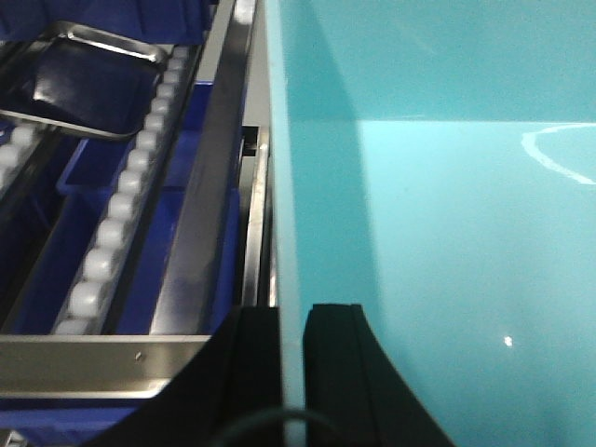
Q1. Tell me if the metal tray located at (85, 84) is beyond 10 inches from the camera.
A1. Yes

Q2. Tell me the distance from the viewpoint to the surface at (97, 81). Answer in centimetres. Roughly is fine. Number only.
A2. 63

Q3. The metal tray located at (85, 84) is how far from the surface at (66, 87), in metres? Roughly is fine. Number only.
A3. 0.02

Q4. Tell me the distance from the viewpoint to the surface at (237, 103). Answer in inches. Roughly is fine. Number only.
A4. 22

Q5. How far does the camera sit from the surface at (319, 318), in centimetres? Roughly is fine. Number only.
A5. 10

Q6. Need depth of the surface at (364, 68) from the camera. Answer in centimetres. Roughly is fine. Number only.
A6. 22

